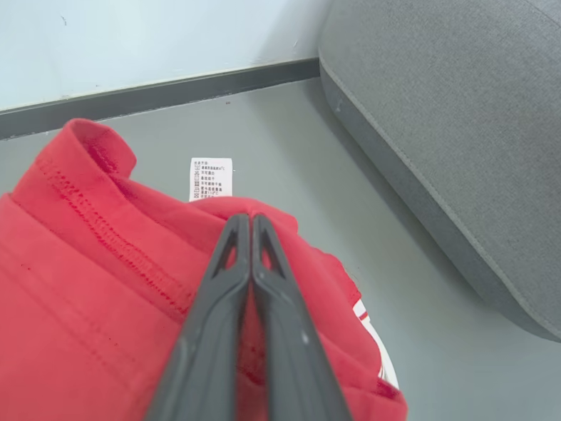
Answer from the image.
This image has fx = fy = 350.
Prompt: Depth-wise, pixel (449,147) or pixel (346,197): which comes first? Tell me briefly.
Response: Pixel (449,147).

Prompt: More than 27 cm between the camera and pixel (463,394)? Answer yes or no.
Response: yes

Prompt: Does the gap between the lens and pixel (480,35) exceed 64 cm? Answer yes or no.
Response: no

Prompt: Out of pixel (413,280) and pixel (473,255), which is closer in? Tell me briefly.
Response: Pixel (473,255) sits closer.

